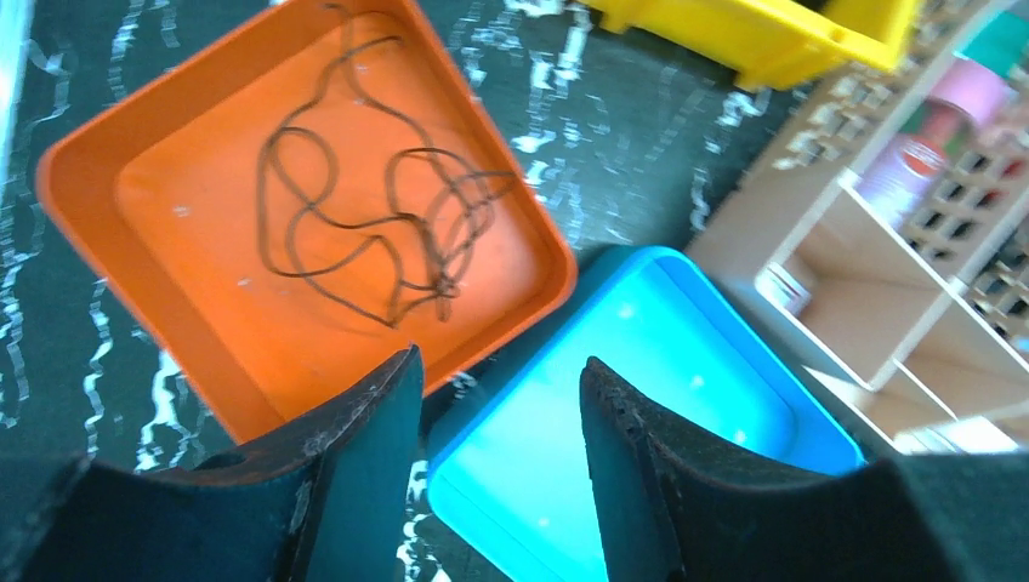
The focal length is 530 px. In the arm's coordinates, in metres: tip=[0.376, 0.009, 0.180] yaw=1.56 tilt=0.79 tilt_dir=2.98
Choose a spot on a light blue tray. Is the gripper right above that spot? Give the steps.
Light blue tray: at (644, 318)
Going straight down, the gripper lands at: (460, 298)
Offset right in the picture ≈ 0.112 m
Offset up in the picture ≈ -0.014 m
Picture right, in the arm's axes = (cos(yaw), sin(yaw)) = (cos(1.56), sin(1.56)) = (0.011, 1.000)
Picture up, in the arm's axes = (-sin(yaw), cos(yaw)) = (-1.000, 0.011)
Move = offset right × picture right + offset up × picture up = 0.112 × (0.011, 1.000) + (-0.014) × (-1.000, 0.011) = (0.015, 0.112) m
Target = tip + move = (0.376, 0.009) + (0.015, 0.112) = (0.391, 0.121) m
Distance to move = √(0.015² + 0.112²) = 0.113 m
Lined up (within 0.02 m)? 0.113 ≥ 0.02, so no
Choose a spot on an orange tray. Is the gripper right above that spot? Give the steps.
Orange tray: at (148, 176)
Going straight down, the gripper lands at: (460, 298)
Offset right in the picture ≈ -0.166 m
Offset up in the picture ≈ 0.068 m
Picture right, in the arm's axes = (cos(yaw), sin(yaw)) = (cos(1.56), sin(1.56)) = (0.011, 1.000)
Picture up, in the arm's axes = (-sin(yaw), cos(yaw)) = (-1.000, 0.011)
Move = offset right × picture right + offset up × picture up = -0.166 × (0.011, 1.000) + 0.068 × (-1.000, 0.011) = (-0.070, -0.165) m
Target = tip + move = (0.376, 0.009) + (-0.070, -0.165) = (0.306, -0.156) m
Distance to move = √((-0.070)² + (-0.165)²) = 0.179 m
Lined up (within 0.02 m)? 0.179 ≥ 0.02, so no
